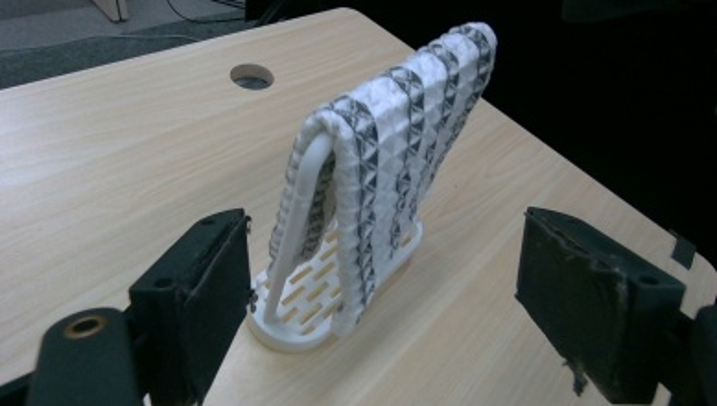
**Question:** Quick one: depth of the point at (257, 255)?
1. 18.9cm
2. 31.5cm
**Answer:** 2

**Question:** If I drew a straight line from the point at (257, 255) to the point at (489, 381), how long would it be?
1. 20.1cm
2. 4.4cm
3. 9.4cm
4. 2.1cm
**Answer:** 1

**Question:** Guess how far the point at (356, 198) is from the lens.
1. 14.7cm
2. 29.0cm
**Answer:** 1

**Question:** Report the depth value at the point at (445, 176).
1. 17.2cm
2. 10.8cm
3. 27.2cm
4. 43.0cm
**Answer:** 4

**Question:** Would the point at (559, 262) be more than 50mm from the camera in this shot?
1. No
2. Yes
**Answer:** 2

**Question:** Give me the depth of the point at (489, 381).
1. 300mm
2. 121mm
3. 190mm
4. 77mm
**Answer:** 1

